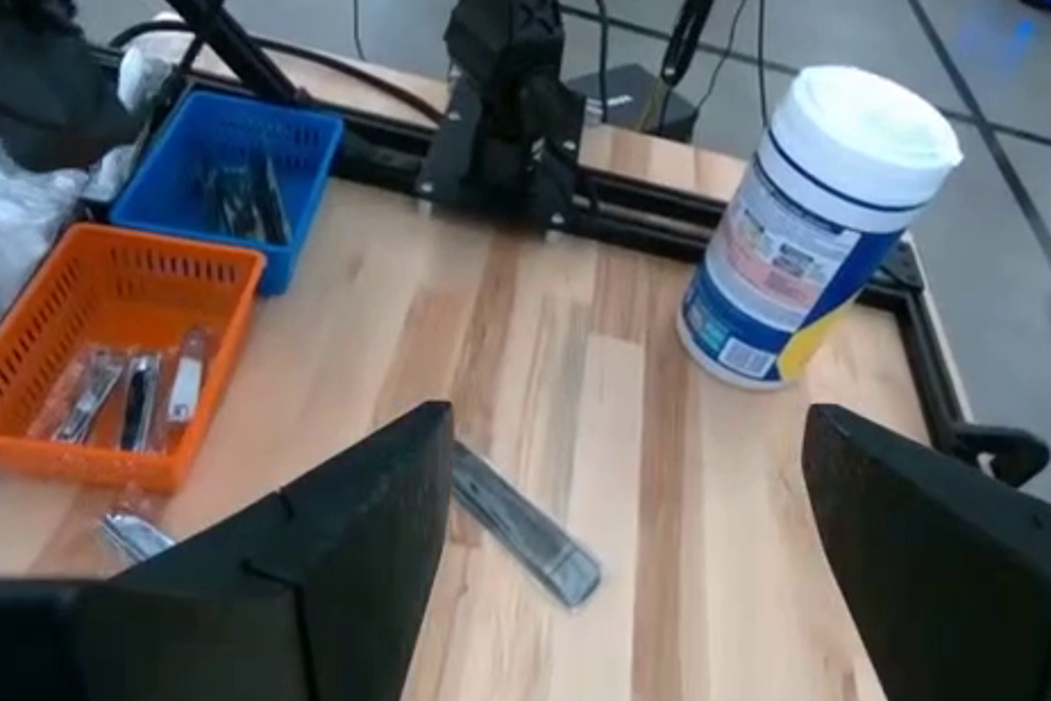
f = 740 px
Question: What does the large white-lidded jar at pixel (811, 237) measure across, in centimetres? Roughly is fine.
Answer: Around 10 cm

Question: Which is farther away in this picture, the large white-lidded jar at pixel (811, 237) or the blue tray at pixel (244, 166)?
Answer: The blue tray

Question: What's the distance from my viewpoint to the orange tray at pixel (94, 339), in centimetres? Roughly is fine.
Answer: Around 45 cm

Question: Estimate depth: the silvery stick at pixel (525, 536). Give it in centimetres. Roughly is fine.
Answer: Around 43 cm

